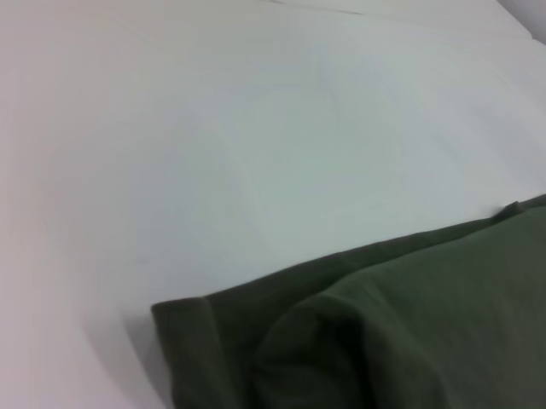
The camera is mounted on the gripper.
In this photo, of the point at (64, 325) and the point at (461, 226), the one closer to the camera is the point at (64, 325).
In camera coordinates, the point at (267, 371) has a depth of 8.4 in.
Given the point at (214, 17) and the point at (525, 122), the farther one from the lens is the point at (525, 122).
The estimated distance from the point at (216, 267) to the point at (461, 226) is 8.0 in.
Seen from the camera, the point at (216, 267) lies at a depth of 9.9 in.
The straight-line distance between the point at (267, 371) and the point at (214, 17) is 11.7 in.
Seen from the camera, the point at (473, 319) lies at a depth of 10.8 in.
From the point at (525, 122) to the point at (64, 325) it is 21.2 in.
